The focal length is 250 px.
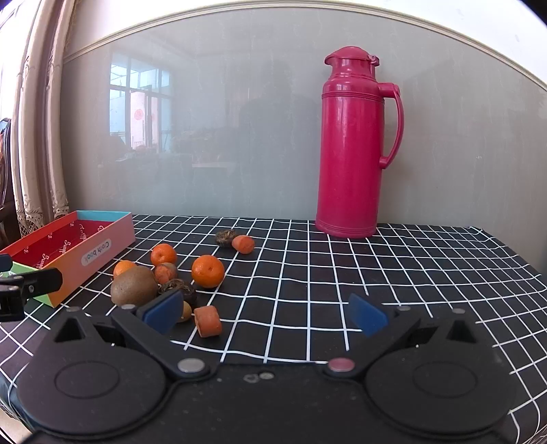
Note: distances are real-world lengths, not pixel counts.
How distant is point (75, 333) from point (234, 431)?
0.225 ft

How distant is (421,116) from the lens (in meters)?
0.494

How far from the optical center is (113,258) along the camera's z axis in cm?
38.4

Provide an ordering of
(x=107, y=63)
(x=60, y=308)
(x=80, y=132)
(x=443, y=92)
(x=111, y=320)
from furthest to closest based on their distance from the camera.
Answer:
(x=80, y=132) > (x=107, y=63) > (x=443, y=92) > (x=60, y=308) > (x=111, y=320)

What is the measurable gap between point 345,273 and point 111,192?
2.230 feet

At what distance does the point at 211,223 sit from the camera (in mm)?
556

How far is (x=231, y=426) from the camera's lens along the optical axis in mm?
37

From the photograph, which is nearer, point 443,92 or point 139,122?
point 443,92

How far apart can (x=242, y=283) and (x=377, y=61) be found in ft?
1.551

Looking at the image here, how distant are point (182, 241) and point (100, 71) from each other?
614 millimetres

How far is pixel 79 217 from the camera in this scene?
0.450 metres

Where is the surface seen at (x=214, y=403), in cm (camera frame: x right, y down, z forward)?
(-1.1, 3.5, 4.3)

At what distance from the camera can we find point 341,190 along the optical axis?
1.558 ft

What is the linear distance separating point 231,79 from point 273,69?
10.0 cm

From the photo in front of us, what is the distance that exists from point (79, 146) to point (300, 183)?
2.299 feet

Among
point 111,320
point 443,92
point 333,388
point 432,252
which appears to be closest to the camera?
point 333,388

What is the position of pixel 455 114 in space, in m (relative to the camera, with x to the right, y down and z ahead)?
(0.485, -0.307, 0.472)

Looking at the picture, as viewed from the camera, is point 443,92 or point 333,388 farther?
point 443,92

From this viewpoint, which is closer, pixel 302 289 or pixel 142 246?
pixel 302 289

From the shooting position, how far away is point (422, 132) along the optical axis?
19.99 inches

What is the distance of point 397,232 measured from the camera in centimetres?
51.8

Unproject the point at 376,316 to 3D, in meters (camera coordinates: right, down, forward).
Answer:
(0.045, 0.035, 0.096)

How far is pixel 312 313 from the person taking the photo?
281 millimetres
